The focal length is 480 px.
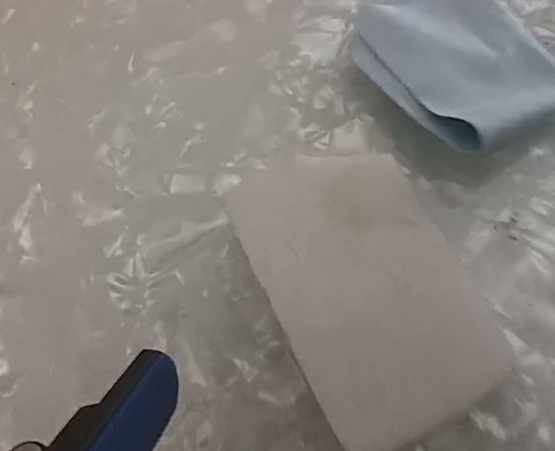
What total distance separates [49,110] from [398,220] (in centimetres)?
16.6

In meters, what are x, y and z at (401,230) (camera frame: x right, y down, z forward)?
(0.038, 0.001, 0.142)

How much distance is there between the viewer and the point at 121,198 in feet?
0.59

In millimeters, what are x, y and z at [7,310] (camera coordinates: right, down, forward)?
(-112, 34, 171)

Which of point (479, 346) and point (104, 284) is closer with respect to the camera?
point (479, 346)

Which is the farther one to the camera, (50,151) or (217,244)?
(50,151)

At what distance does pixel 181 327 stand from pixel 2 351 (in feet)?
0.27

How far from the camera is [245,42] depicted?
0.652 ft

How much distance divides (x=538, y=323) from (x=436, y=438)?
0.05 meters

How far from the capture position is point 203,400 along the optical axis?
150mm

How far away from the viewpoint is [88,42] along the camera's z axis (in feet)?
0.70

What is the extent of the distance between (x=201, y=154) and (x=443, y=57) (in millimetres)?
100

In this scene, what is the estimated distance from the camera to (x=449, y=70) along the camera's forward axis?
0.533 ft

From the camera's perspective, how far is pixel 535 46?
166 mm

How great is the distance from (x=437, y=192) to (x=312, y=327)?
68 millimetres

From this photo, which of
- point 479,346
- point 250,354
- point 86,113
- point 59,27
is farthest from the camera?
point 59,27

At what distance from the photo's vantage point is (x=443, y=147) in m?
0.17

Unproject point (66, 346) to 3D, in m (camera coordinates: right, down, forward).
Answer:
(-0.081, 0.044, 0.162)

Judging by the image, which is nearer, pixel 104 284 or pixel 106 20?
pixel 104 284

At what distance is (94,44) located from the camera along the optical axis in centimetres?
21.2

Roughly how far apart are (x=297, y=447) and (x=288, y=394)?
1.8 cm

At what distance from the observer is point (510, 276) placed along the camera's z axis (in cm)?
14.8

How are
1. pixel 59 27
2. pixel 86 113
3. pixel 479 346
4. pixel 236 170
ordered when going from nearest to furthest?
1. pixel 479 346
2. pixel 236 170
3. pixel 86 113
4. pixel 59 27
